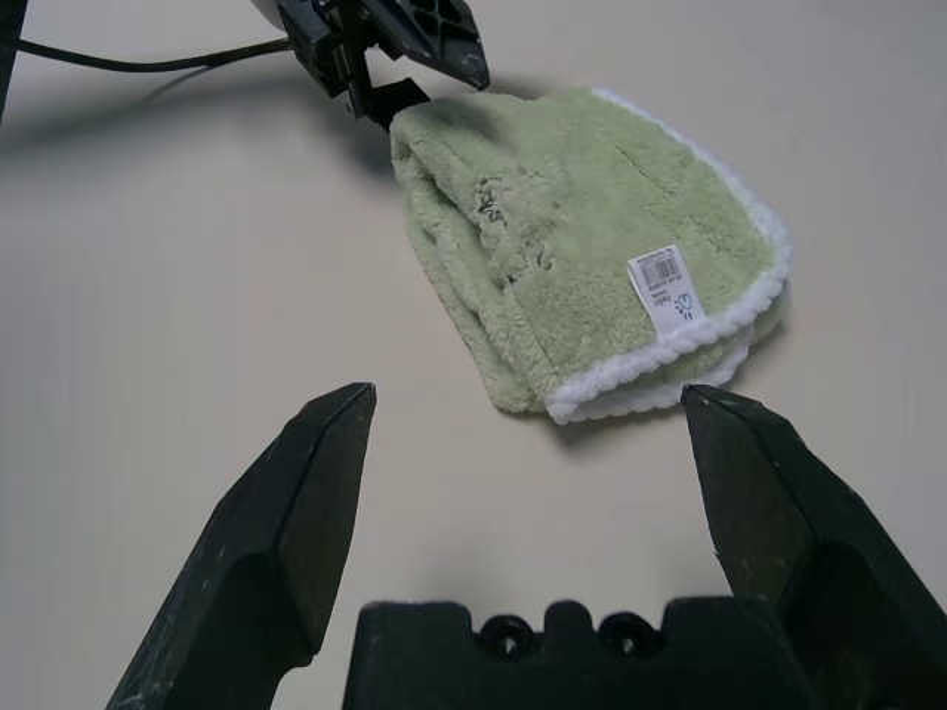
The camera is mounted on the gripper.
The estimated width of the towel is 5.8 inches.
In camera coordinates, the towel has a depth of 8.5 inches.
